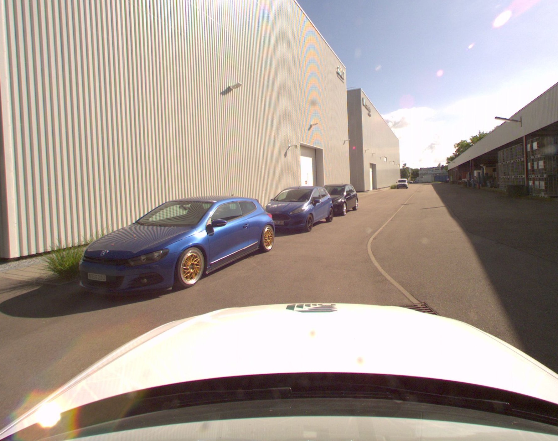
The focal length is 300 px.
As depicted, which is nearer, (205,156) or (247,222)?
(247,222)

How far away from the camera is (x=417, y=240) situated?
24.3ft

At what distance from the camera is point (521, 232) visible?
7044mm

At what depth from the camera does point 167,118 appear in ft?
35.2

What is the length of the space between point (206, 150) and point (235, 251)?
24.6 ft

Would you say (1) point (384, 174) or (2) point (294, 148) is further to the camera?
(1) point (384, 174)

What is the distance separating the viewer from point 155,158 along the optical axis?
10.3m

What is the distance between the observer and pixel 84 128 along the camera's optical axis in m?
8.33

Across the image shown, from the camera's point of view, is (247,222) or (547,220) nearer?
(247,222)

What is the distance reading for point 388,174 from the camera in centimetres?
6538

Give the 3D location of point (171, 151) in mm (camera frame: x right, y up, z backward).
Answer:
(-3761, 2437, -10921)

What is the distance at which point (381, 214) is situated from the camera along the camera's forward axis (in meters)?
14.4

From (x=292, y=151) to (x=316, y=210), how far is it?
10332 millimetres

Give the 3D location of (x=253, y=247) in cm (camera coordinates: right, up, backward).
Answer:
(-52, -57, -682)

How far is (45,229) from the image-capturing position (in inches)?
305

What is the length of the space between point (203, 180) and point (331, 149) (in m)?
18.0

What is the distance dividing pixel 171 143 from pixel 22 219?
15.8ft

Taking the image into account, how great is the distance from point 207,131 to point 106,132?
14.1 feet

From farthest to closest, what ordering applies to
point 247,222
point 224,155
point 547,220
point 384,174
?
point 384,174 > point 224,155 > point 547,220 > point 247,222

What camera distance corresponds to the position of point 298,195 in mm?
11961

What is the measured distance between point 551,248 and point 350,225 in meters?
6.10

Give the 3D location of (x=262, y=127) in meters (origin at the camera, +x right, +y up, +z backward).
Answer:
(-0.87, 5.06, -16.46)

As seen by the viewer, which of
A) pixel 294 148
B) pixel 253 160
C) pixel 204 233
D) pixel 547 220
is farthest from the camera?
pixel 294 148
